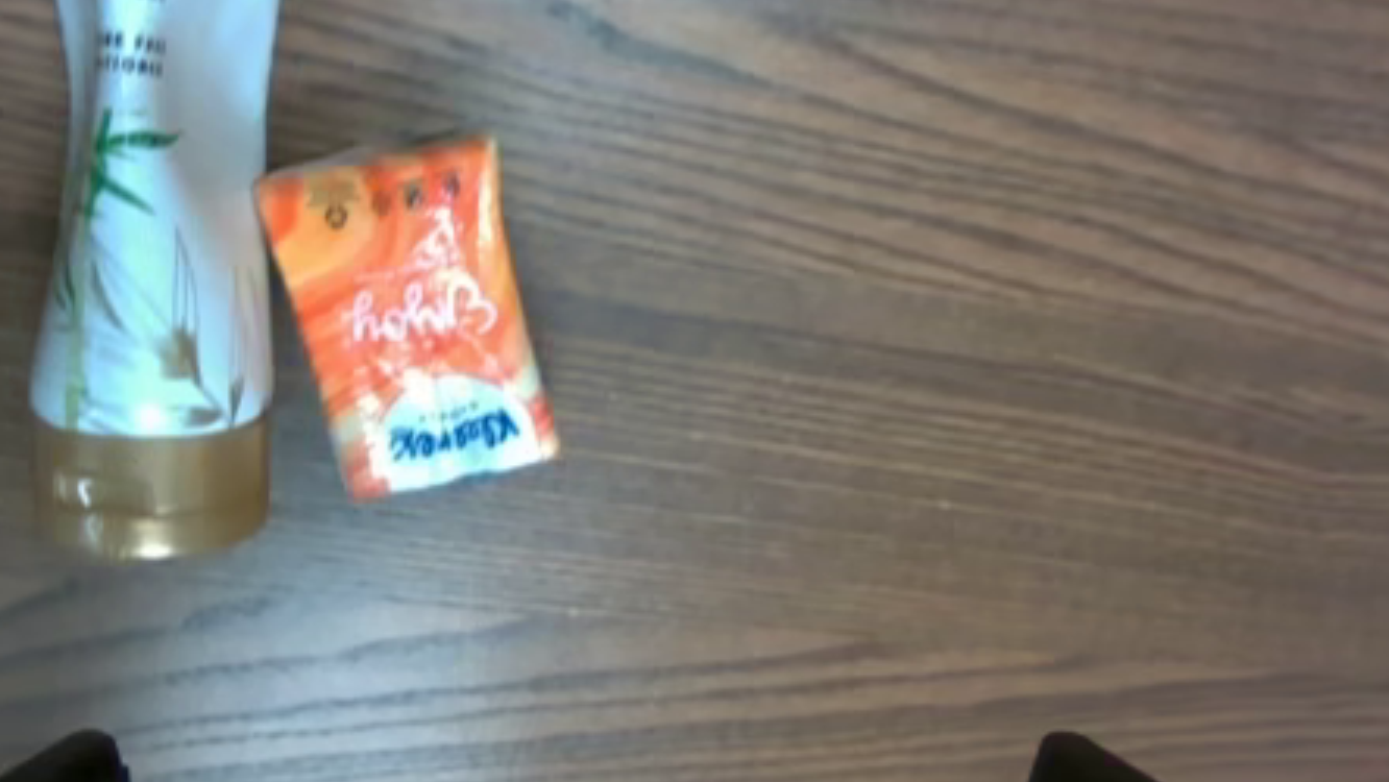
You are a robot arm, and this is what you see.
To pass between the gold cap at (148,502) and the small orange packet at (383,223) without going around either, which side of the small orange packet at (383,223) should the fingers skim past, left or right? left
Measuring how far the small orange packet at (383,223) is from the gold cap at (148,502), with the tape's end hooked on the small orange packet at (383,223), which way does the tape run across the photo: right or left? left
